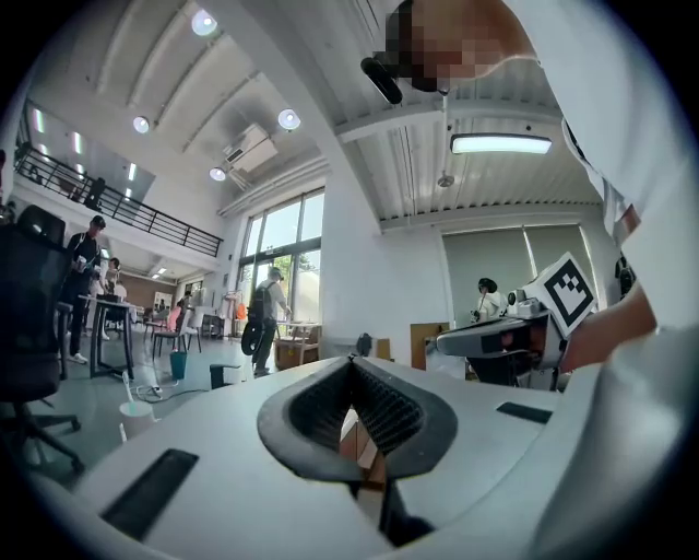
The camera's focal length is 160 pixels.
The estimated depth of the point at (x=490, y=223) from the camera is 8.4 feet.
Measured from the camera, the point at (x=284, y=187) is 16.0 feet away.
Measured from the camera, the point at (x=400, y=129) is 4.6 feet away.
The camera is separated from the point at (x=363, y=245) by 11.2 feet.
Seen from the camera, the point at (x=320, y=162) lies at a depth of 13.6 feet.
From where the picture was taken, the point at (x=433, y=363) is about 6.5 feet away.
